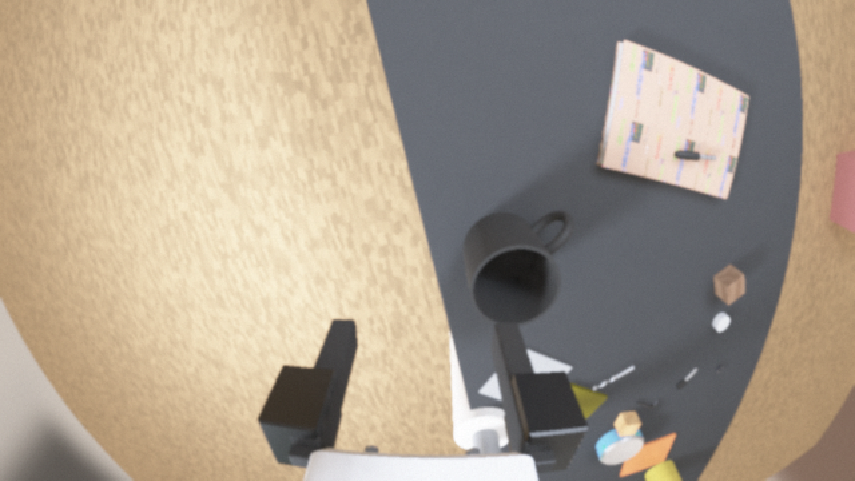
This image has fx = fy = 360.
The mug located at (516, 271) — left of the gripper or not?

nope

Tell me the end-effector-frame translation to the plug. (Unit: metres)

right 0.286 m / up 0.091 m / forward 0.159 m

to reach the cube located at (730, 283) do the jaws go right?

yep

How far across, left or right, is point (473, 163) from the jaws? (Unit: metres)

right 0.045 m

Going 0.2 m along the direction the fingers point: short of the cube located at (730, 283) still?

nope

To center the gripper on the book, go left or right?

right

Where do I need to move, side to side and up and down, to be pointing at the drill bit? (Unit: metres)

right 0.273 m / down 0.231 m

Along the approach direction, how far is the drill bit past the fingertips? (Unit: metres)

0.183 m

